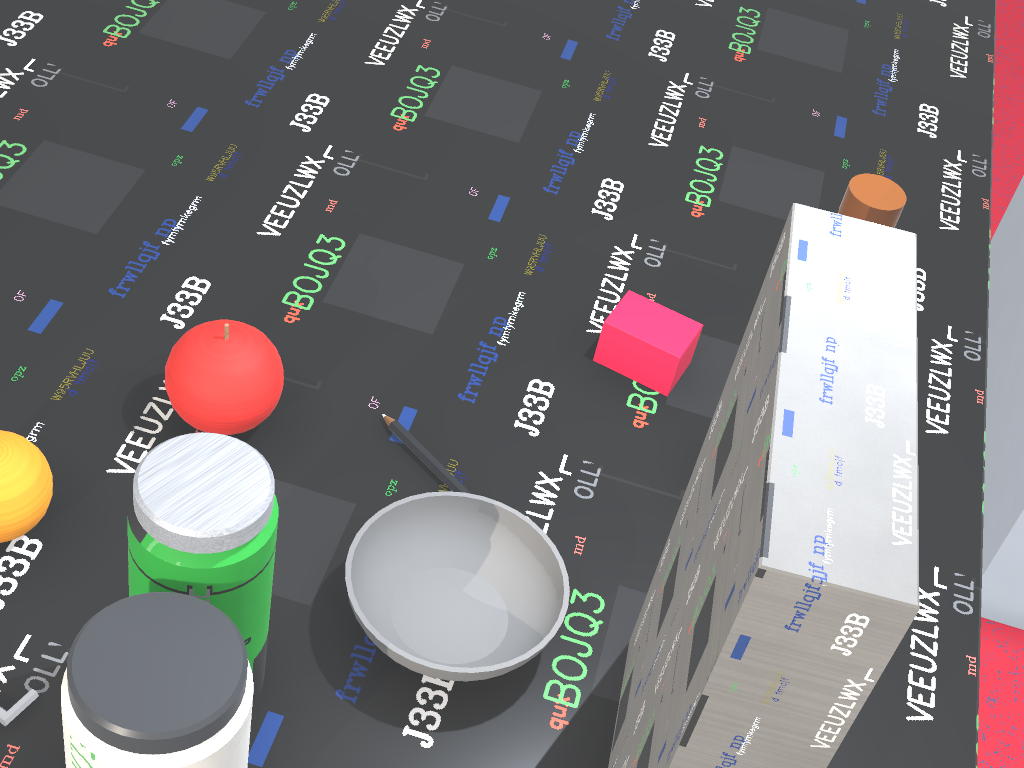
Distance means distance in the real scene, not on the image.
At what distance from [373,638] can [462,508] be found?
0.10 m

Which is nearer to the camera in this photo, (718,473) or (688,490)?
(718,473)

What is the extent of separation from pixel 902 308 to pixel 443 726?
33.6 centimetres

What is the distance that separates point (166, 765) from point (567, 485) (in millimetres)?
354

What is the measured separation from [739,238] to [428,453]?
337mm

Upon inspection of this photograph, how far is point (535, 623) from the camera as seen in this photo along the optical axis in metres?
0.81

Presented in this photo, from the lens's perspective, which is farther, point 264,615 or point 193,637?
point 264,615

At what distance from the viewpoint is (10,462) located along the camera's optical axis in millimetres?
773

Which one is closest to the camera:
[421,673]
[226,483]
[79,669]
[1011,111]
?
[79,669]

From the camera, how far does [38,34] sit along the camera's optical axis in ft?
3.73

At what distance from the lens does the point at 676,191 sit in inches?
44.49

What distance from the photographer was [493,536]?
2.743ft

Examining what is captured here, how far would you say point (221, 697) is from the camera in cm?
60.9

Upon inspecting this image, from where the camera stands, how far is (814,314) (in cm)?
56.2

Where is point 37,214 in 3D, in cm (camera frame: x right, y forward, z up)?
(-31.4, 99.3, 11.2)

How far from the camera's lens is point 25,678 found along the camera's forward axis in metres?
0.75

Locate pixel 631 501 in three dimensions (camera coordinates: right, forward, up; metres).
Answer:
(0.072, 0.899, -0.070)
